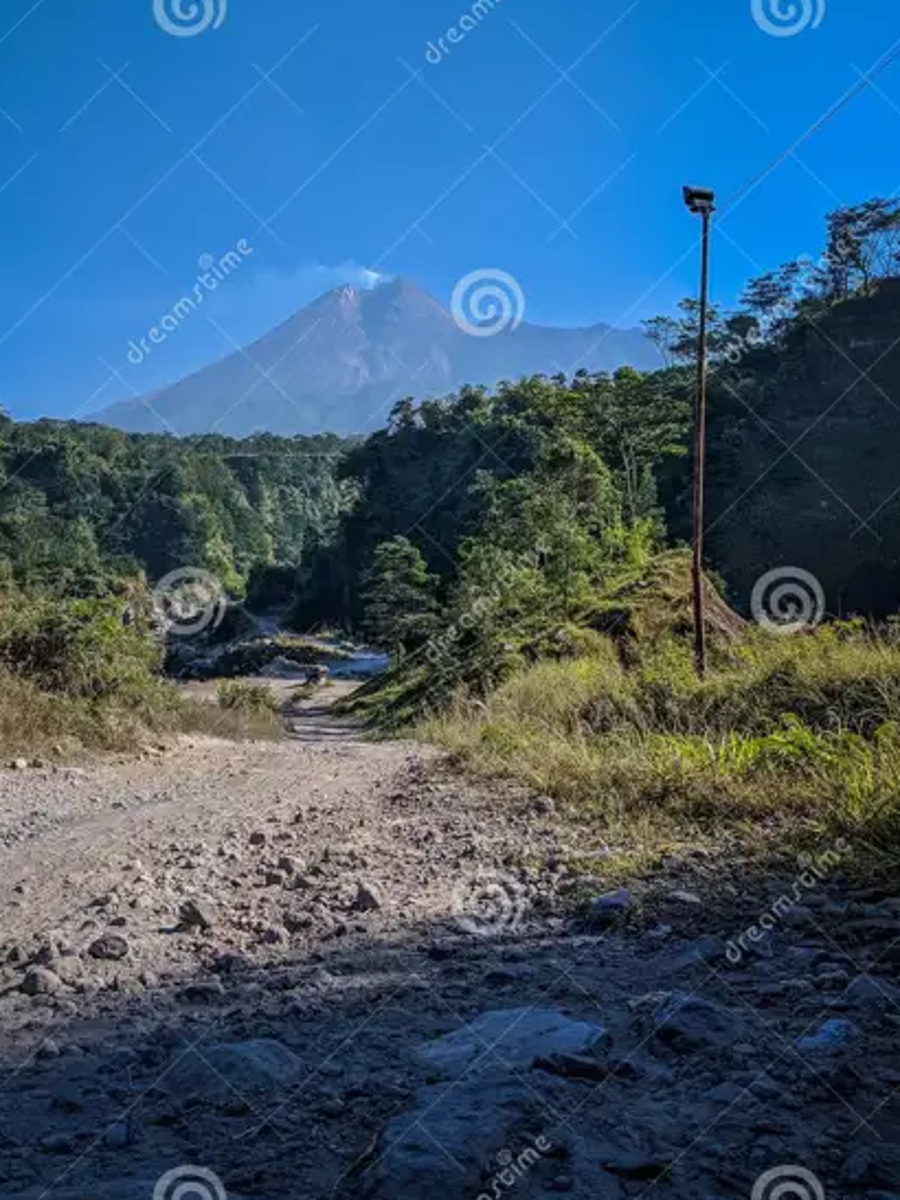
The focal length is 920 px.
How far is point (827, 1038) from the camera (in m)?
2.436
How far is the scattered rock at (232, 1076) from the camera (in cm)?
229.5
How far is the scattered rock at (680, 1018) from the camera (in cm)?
253.6
